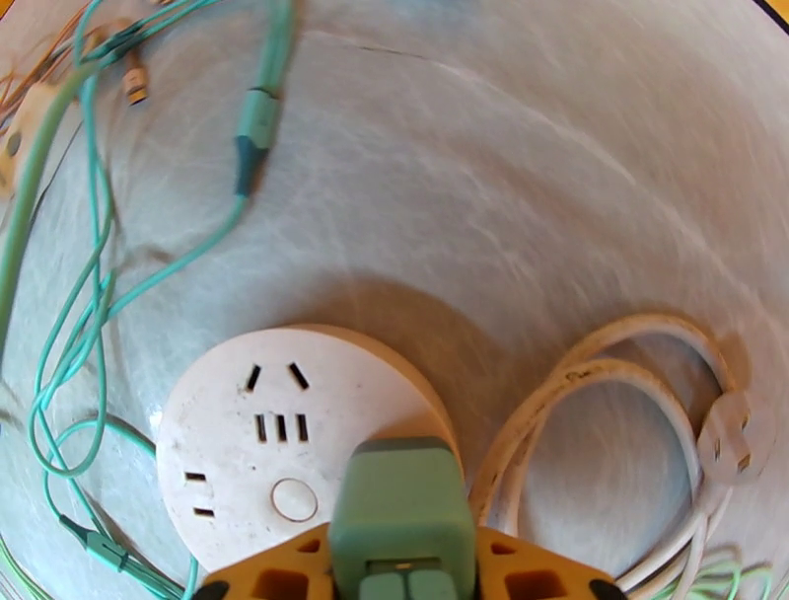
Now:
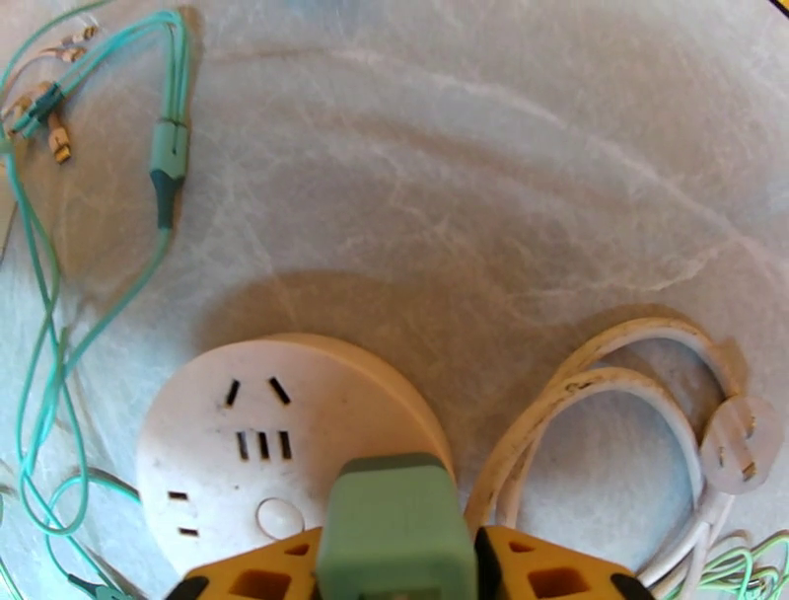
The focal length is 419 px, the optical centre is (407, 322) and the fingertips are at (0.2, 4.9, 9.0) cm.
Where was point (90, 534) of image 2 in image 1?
[92, 478]
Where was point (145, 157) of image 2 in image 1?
[229, 119]
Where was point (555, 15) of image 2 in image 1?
[644, 75]
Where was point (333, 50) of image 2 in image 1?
[436, 61]
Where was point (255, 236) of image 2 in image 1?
[333, 224]
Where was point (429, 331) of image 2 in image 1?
[483, 347]
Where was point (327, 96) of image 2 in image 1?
[425, 105]
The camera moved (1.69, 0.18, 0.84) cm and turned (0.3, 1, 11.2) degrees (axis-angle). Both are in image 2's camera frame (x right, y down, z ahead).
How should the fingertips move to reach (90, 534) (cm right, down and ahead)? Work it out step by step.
In image 1: (92, 478)
Lens distortion: too large to triangulate
Estimated depth ≈ 13.3 cm
Right of the camera ≈ -15.7 cm
Down from the camera ≈ 10.4 cm
Offset = (right, down, depth) - fingertips = (-15.7, 10.4, 13.3) - (0.2, 4.9, 9.0) = (-15.9, 5.5, 4.3) cm
Between the fingers? no
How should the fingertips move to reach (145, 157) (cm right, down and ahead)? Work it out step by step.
In image 1: (229, 119)
Lens distortion: too large to triangulate
Estimated depth ≈ 12.9 cm
Right of the camera ≈ -10.4 cm
Down from the camera ≈ -6.6 cm
Offset = (right, down, depth) - fingertips = (-10.4, -6.6, 12.9) - (0.2, 4.9, 9.0) = (-10.6, -11.5, 3.9) cm
Between the fingers? no
